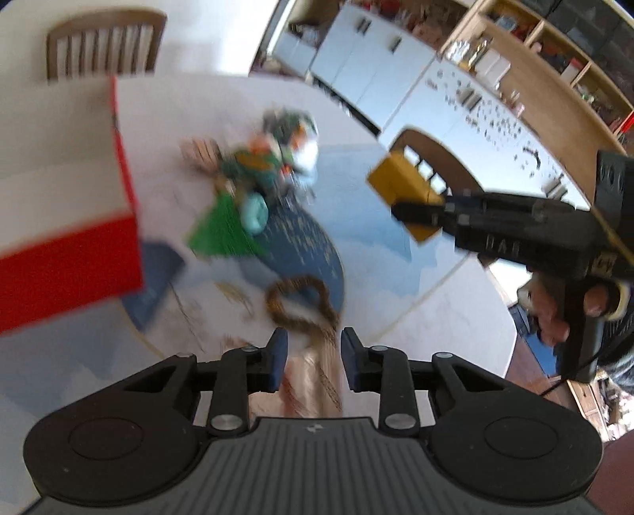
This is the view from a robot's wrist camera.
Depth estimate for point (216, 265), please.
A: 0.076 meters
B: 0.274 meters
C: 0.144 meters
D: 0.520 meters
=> B
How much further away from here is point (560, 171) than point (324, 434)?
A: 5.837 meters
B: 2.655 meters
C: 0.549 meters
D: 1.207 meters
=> D
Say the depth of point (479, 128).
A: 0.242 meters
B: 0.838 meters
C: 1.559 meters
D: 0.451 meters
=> C
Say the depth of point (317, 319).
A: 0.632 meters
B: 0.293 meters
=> B
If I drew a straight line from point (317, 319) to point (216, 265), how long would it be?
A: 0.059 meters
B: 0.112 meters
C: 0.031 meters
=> B
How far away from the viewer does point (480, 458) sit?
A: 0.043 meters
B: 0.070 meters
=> A
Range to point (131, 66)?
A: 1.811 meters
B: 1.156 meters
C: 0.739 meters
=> C
